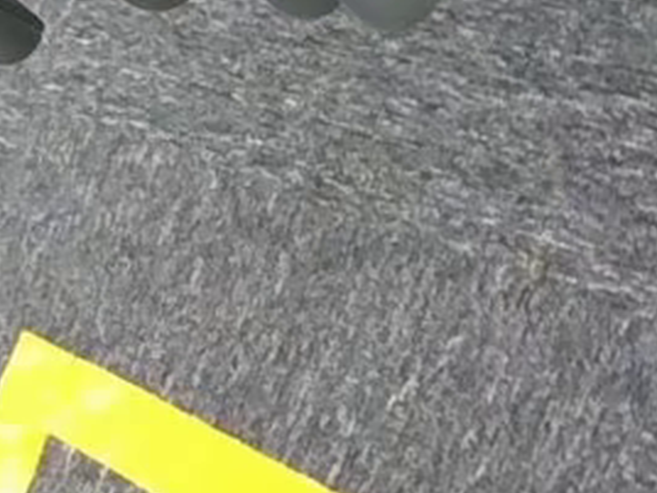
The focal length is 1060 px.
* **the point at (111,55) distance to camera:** 76.0 cm
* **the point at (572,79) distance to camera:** 63.8 cm
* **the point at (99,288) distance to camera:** 72.9 cm
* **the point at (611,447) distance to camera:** 59.4 cm
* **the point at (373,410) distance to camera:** 64.3 cm
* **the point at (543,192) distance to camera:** 63.2 cm
